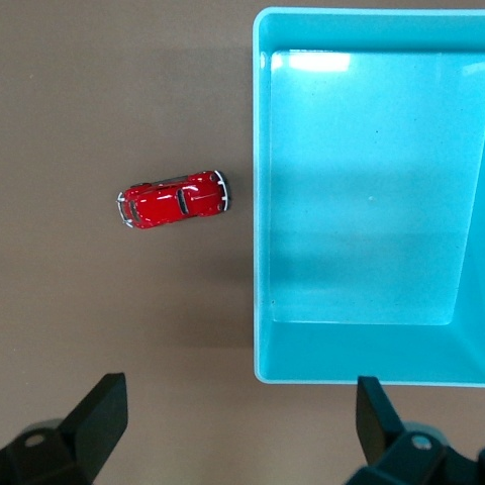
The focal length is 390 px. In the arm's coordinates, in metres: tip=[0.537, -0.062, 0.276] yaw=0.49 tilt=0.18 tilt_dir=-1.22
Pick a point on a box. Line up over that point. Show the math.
Box: pixel (260, 202)
Going straight down, the gripper lands at: (262, 250)
Offset right in the image ≈ -0.001 m
Offset up in the image ≈ 0.043 m
Image right, in the arm's axes = (cos(yaw), sin(yaw)) = (cos(0.49), sin(0.49)) = (0.882, 0.471)
Image up, in the arm's axes = (-sin(yaw), cos(yaw)) = (-0.471, 0.882)
Move = offset right × image right + offset up × image up = -0.001 × (0.882, 0.471) + 0.043 × (-0.471, 0.882) = (-0.021, 0.037) m
Target = tip + move = (0.537, -0.062) + (-0.021, 0.037) = (0.516, -0.025) m
Length of the move = √((-0.021)² + 0.037²) = 0.043 m
Lined up before moving (within 0.02 m)? 0.043 ≥ 0.02, so no
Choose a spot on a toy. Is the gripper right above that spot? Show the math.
Toy: pixel (175, 198)
Going straight down, the gripper lands at: (262, 250)
Offset right in the image ≈ -0.086 m
Offset up in the image ≈ 0.039 m
Image right, in the arm's axes = (cos(yaw), sin(yaw)) = (cos(0.49), sin(0.49)) = (0.882, 0.471)
Image up, in the arm's axes = (-sin(yaw), cos(yaw)) = (-0.471, 0.882)
Move = offset right × image right + offset up × image up = -0.086 × (0.882, 0.471) + 0.039 × (-0.471, 0.882) = (-0.094, -0.006) m
Target = tip + move = (0.537, -0.062) + (-0.094, -0.006) = (0.443, -0.068) m
Length of the move = √((-0.094)² + (-0.006)²) = 0.094 m
Lined up (within 0.02 m)? 0.094 ≥ 0.02, so no
